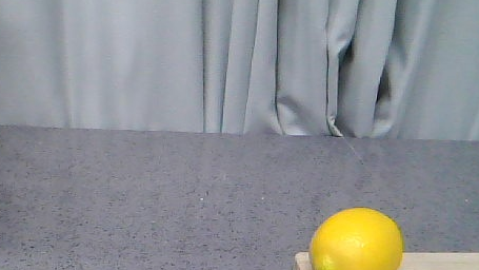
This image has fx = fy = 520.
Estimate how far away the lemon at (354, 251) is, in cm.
40.7
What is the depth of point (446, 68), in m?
0.765
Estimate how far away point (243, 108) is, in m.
0.750
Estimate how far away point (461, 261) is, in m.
0.482
